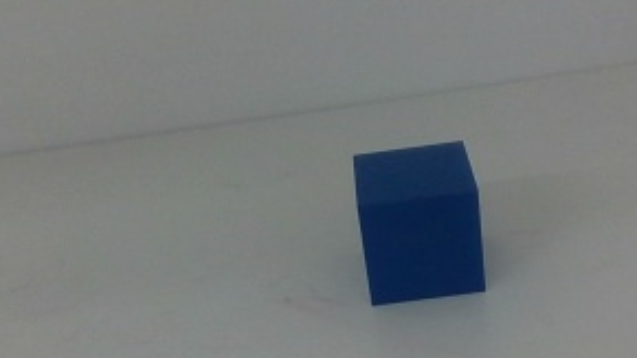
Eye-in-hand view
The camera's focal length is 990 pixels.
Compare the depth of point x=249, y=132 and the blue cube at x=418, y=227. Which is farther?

point x=249, y=132

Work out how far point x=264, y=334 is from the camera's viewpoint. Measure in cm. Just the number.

42.6

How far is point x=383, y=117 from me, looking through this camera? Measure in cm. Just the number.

62.5

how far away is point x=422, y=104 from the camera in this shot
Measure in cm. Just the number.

63.4

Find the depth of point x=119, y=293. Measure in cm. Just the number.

47.4

